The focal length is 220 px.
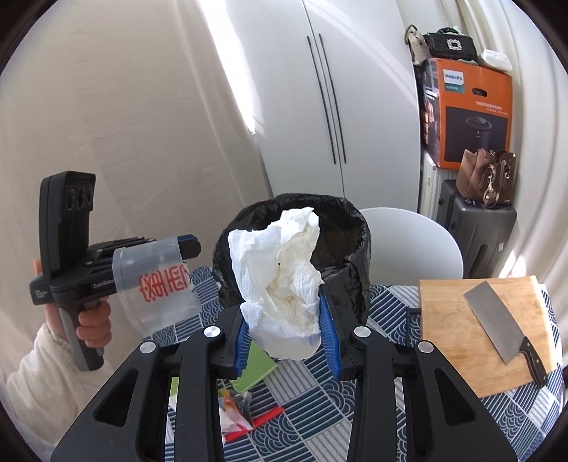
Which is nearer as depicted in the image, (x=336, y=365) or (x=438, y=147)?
(x=336, y=365)

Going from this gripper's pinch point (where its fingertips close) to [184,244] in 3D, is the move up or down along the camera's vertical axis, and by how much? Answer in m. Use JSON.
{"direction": "up", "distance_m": 0.029}

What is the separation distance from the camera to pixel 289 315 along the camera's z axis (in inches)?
3.79

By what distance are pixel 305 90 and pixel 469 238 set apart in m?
1.117

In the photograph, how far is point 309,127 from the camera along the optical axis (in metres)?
1.153

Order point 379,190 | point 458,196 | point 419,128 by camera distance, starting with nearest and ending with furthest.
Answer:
point 458,196 → point 419,128 → point 379,190

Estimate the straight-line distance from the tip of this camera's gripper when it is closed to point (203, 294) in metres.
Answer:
0.453

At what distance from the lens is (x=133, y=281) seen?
0.407 ft

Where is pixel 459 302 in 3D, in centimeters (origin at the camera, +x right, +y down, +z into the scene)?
(33.7, 12.6, 30.3)

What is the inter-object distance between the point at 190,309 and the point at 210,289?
410 millimetres

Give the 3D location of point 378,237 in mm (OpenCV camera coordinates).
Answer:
(241, 3, 519)

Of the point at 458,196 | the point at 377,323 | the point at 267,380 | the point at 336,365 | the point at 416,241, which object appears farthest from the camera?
the point at 458,196

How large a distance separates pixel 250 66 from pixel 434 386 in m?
1.417

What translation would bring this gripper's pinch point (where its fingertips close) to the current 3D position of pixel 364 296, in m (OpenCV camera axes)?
(0.091, 0.032, 0.101)

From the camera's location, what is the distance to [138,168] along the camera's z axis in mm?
599

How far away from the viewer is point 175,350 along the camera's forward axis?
70 mm

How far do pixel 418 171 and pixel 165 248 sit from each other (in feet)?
4.432

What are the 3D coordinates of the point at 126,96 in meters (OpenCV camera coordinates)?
(-0.537, -0.476, 0.486)

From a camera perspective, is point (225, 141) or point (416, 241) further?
point (225, 141)

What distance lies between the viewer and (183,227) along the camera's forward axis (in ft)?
2.658

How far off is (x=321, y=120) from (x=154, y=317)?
124.3 centimetres

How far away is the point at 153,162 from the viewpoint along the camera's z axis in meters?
0.651

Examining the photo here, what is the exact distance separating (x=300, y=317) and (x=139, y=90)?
883 mm

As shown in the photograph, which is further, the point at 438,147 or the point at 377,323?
the point at 438,147

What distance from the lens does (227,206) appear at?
1071mm

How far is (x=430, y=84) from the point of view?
2.113 feet

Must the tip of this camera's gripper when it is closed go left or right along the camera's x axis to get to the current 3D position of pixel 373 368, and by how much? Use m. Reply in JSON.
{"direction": "right", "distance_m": 0.028}
